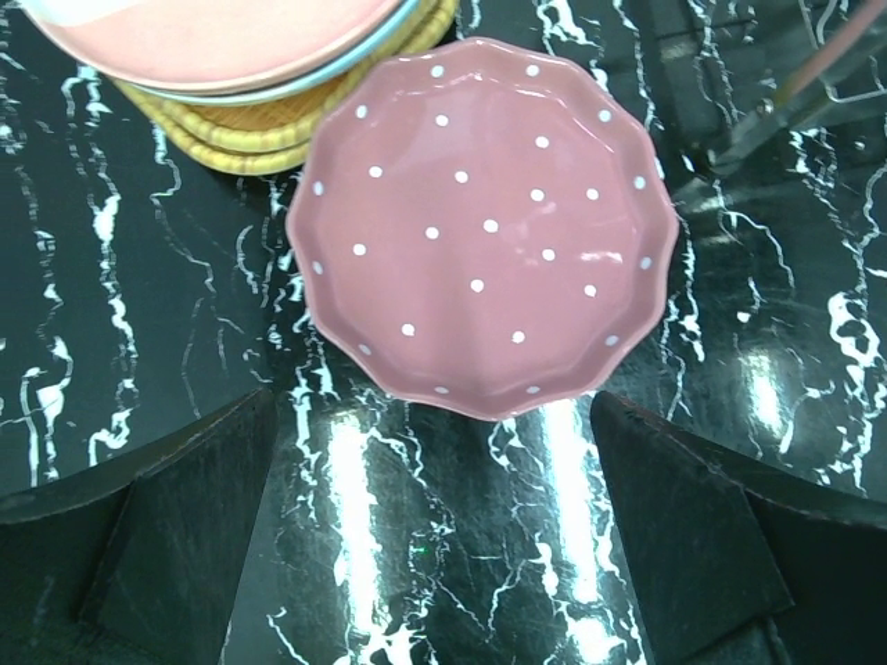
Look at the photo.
Operator: Determine the physical width of the pink dotted plate located at (481, 222). Report lengths in mm. Digits only.
Robot: 191
